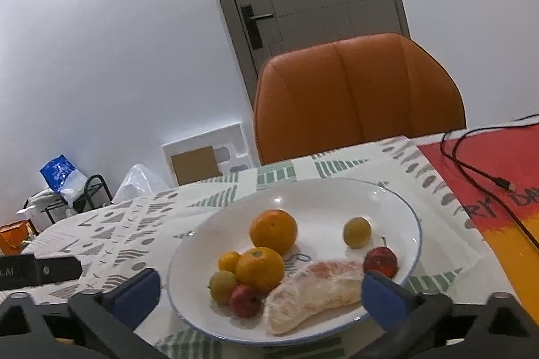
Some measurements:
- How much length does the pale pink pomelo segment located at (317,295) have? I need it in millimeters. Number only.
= 78
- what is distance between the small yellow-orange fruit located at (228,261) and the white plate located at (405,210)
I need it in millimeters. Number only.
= 153
